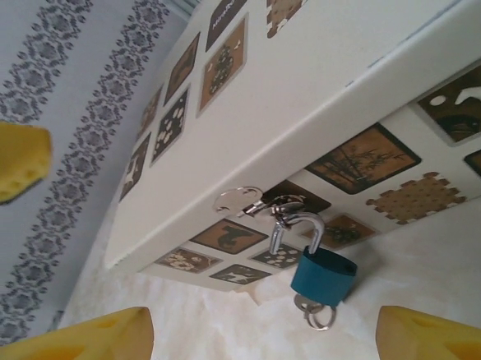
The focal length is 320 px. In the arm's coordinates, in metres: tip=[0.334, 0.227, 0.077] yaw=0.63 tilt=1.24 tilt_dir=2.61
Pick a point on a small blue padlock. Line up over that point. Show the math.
Small blue padlock: at (324, 275)
Going straight down, the gripper lands at: (389, 348)
Offset right in the picture ≈ -0.009 m
Offset up in the picture ≈ 0.028 m
Picture right, in the arm's axes = (cos(yaw), sin(yaw)) = (cos(0.63), sin(0.63)) = (0.808, 0.589)
Picture up, in the arm's axes = (-sin(yaw), cos(yaw)) = (-0.589, 0.808)
Move = offset right * picture right + offset up * picture up = -0.009 * (0.808, 0.589) + 0.028 * (-0.589, 0.808) = (-0.024, 0.017) m
New position = tip + move = (0.334, 0.227) + (-0.024, 0.017) = (0.310, 0.244) m
Distance to move = sqrt((-0.024)^2 + 0.017^2) = 0.029 m
Lined up before moving (within 0.02 m)? 0.029 >= 0.02, so no
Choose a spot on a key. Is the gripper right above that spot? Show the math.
Key: at (309, 307)
Going straight down, the gripper lands at: (389, 348)
Offset right in the picture ≈ -0.037 m
Offset up in the picture ≈ 0.024 m
Picture right, in the arm's axes = (cos(yaw), sin(yaw)) = (cos(0.63), sin(0.63)) = (0.808, 0.589)
Picture up, in the arm's axes = (-sin(yaw), cos(yaw)) = (-0.589, 0.808)
Move = offset right * picture right + offset up * picture up = -0.037 * (0.808, 0.589) + 0.024 * (-0.589, 0.808) = (-0.044, -0.002) m
New position = tip + move = (0.334, 0.227) + (-0.044, -0.002) = (0.290, 0.225) m
Distance to move = sqrt((-0.044)^2 + (-0.002)^2) = 0.044 m
Lined up (within 0.02 m)? 0.044 >= 0.02, so no
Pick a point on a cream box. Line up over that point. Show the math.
Cream box: at (329, 74)
Going straight down, the gripper lands at: (389, 348)
Offset right in the picture ≈ 0.047 m (measured parallel to the ground, though from here the point appears left of the landing spot)
Offset up in the picture ≈ 0.050 m
Picture right, in the arm's axes = (cos(yaw), sin(yaw)) = (cos(0.63), sin(0.63)) = (0.808, 0.589)
Picture up, in the arm's axes = (-sin(yaw), cos(yaw)) = (-0.589, 0.808)
Move = offset right * picture right + offset up * picture up = 0.047 * (0.808, 0.589) + 0.050 * (-0.589, 0.808) = (0.009, 0.068) m
New position = tip + move = (0.334, 0.227) + (0.009, 0.068) = (0.343, 0.295) m
Distance to move = sqrt(0.009^2 + 0.068^2) = 0.069 m
Lined up before moving (within 0.02 m)? 0.069 >= 0.02, so no
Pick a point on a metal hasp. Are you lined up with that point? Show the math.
Metal hasp: at (247, 200)
Going straight down, the gripper lands at: (389, 348)
Offset right in the picture ≈ -0.004 m
Offset up in the picture ≈ 0.044 m
Picture right, in the arm's axes = (cos(yaw), sin(yaw)) = (cos(0.63), sin(0.63)) = (0.808, 0.589)
Picture up, in the arm's axes = (-sin(yaw), cos(yaw)) = (-0.589, 0.808)
Move = offset right * picture right + offset up * picture up = -0.004 * (0.808, 0.589) + 0.044 * (-0.589, 0.808) = (-0.029, 0.033) m
New position = tip + move = (0.334, 0.227) + (-0.029, 0.033) = (0.305, 0.260) m
Distance to move = sqrt((-0.029)^2 + 0.033^2) = 0.044 m
Lined up (within 0.02 m)? 0.044 >= 0.02, so no
